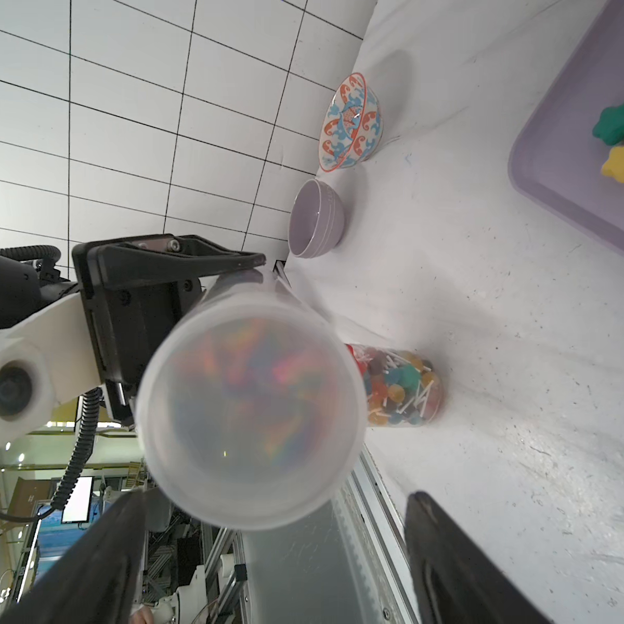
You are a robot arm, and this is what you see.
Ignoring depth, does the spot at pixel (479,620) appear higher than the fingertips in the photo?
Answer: No.
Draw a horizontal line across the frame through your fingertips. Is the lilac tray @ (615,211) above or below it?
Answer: Above.
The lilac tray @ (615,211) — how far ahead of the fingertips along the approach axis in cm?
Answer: 17.3 centimeters.
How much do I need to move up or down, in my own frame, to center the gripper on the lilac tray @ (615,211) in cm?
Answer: Up: 4.1 centimeters.
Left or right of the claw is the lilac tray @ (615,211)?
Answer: Right.
